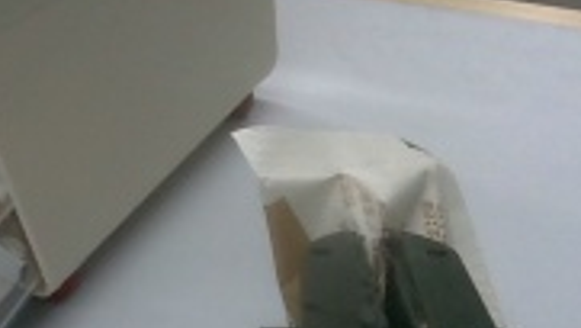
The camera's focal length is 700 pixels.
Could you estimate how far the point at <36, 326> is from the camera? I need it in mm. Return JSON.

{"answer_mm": 229}

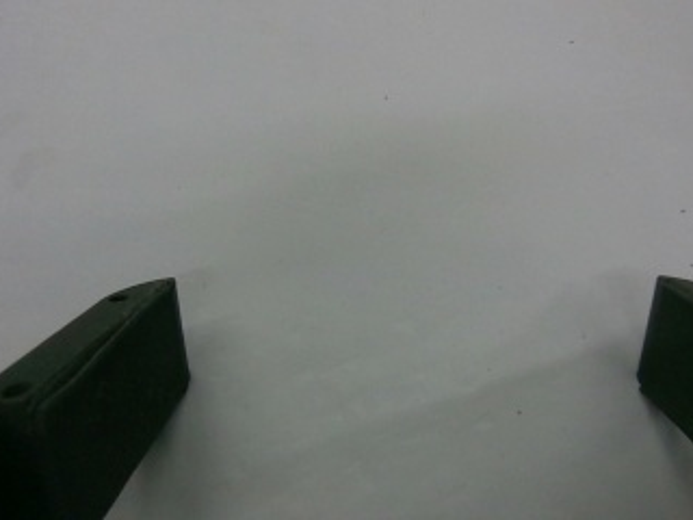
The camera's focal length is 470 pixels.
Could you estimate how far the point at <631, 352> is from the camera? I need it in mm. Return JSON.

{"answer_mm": 122}

